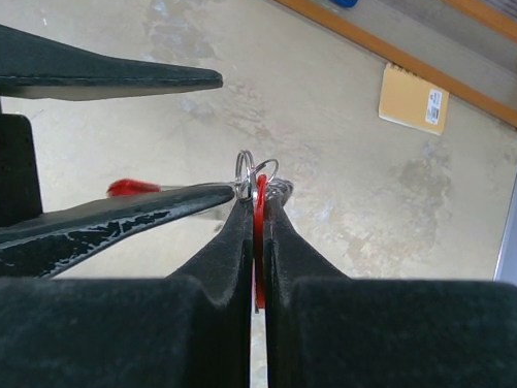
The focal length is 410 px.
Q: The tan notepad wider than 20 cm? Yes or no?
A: No
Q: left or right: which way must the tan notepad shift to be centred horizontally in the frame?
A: Left
